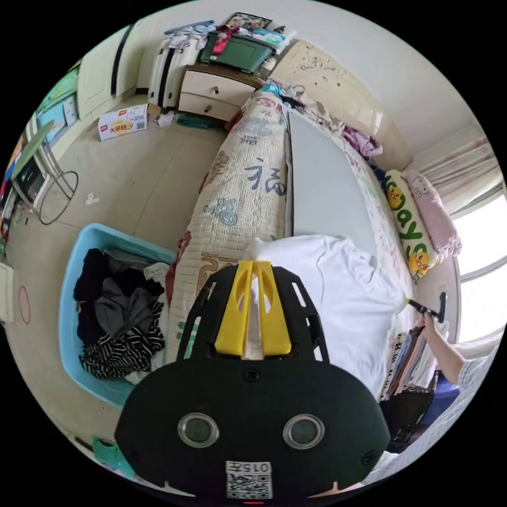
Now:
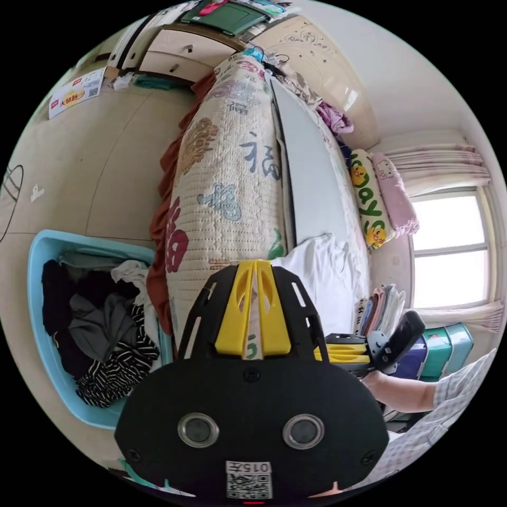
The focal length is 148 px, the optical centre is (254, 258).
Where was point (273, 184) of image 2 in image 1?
[275, 198]
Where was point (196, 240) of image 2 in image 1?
[196, 237]
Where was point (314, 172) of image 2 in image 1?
[329, 190]
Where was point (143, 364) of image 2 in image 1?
[148, 351]
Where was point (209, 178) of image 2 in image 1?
[214, 194]
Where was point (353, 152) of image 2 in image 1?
[387, 174]
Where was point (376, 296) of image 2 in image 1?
[416, 329]
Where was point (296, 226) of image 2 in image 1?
[293, 232]
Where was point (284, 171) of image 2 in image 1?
[289, 188]
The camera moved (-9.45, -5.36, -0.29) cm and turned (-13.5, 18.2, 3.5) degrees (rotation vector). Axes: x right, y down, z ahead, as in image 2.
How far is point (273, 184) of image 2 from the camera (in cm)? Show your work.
Match in image 1: (275, 198)
Lens distortion: too large to triangulate
Depth by eye ≈ 27.3 cm
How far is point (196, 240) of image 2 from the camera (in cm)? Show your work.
Match in image 1: (196, 237)
Lens distortion: small
Corrected for the turn = (196, 237) rotated by (13.5, -18.2, -3.5) degrees = (121, 197)
Disparity in x = 121 − 196 = -75 px
Pixels from centre = 121 − 254 = -133 px
Depth = (focal length × move right − pixels from centre × move ahead) / disparity = (148 × (-9.45) − (-133) × (-0.29)) / (-75) = (-1398.6 − 38.57) / (-75) = -1437.17 / (-75) = 19.2 cm
